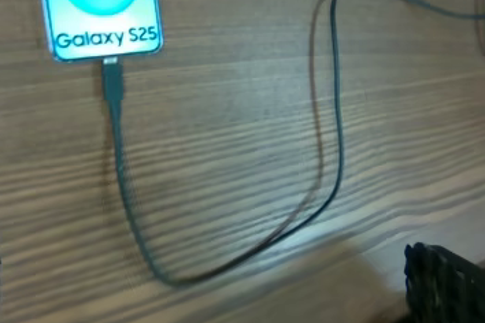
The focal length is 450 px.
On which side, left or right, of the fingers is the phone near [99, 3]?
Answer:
left
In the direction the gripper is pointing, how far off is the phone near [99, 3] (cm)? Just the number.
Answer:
19.8
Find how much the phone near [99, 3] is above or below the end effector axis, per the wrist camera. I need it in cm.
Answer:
up by 1.0
